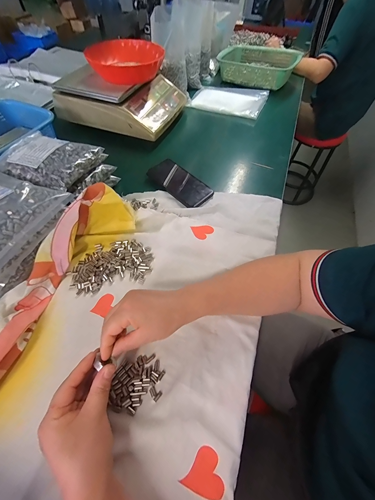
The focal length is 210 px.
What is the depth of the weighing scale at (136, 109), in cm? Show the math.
Edges: (54, 84), (179, 113)
Actual span ~ 39.6 cm
Span in the image = sqrt((179 - 54)**2 + (113 - 84)**2) = 128 px
Depth = focal length * actual span / span in the image = 210 * 39.6 / 128 = 65.0 cm
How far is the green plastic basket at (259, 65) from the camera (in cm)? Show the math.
Edges: (217, 55), (298, 63)
Actual span ~ 32.7 cm
Span in the image = sqrt((298 - 217)**2 + (63 - 55)**2) = 81 px
Depth = focal length * actual span / span in the image = 210 * 32.7 / 81 = 84.8 cm
